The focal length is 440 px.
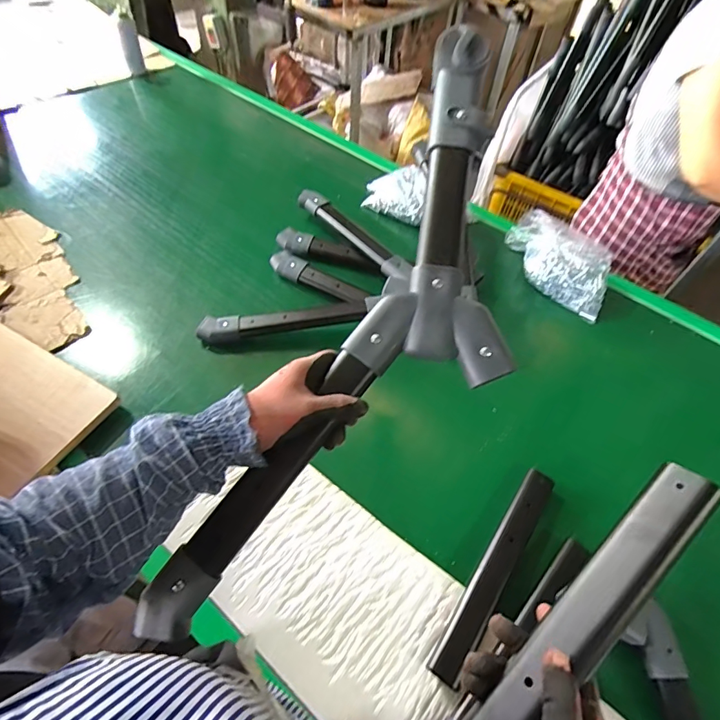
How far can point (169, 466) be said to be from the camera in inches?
15.12

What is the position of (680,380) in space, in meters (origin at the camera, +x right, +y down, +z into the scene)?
(0.631, 0.040, 0.874)

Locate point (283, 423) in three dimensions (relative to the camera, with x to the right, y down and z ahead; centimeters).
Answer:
(-7.2, 6.0, 41.5)

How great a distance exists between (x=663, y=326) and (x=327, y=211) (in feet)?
2.570

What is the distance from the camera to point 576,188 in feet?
5.297

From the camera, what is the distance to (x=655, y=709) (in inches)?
21.47

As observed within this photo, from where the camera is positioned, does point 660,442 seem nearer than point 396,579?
No

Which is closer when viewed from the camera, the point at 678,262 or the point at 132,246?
the point at 132,246

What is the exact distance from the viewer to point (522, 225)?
3.420ft

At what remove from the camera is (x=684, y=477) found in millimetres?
350

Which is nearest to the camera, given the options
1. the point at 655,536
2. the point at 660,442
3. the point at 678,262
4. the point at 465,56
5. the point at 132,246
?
the point at 655,536

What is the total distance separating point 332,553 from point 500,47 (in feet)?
8.816

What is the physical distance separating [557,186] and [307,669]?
1.717m

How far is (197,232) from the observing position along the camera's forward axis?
3.469 ft

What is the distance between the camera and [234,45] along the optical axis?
5.956ft

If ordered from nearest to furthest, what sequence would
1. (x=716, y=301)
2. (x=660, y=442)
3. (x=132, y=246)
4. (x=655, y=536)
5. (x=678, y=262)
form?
(x=655, y=536) < (x=660, y=442) < (x=132, y=246) < (x=678, y=262) < (x=716, y=301)

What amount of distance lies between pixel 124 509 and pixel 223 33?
2.038 meters

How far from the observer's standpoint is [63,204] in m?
1.071

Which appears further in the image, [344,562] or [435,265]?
[344,562]

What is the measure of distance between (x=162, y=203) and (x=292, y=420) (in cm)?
94.2

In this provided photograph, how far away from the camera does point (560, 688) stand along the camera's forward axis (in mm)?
303

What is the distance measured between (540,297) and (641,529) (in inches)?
28.71

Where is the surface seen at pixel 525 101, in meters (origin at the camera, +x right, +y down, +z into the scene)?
(0.590, -0.924, 1.589)
